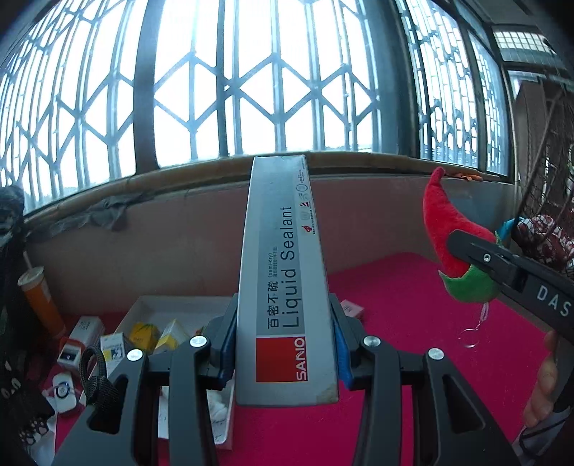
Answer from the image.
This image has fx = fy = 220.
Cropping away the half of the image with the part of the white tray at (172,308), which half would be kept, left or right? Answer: right
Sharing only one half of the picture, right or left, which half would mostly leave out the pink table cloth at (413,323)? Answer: left
